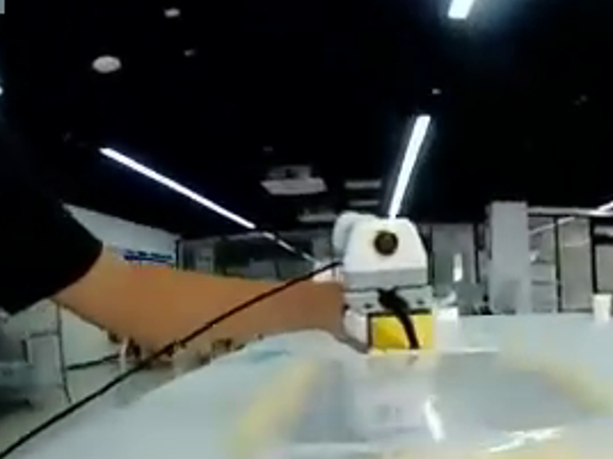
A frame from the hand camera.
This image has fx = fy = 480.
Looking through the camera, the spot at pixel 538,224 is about 586.0 centimeters away.
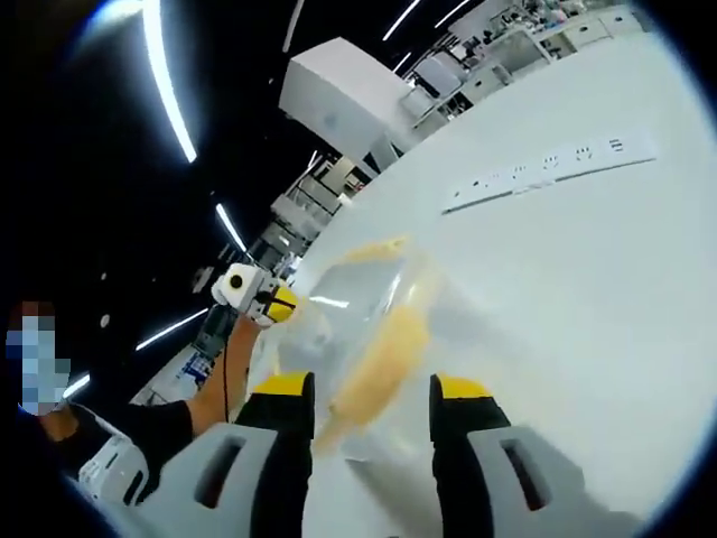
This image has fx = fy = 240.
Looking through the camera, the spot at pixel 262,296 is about 36.4 centimeters away.
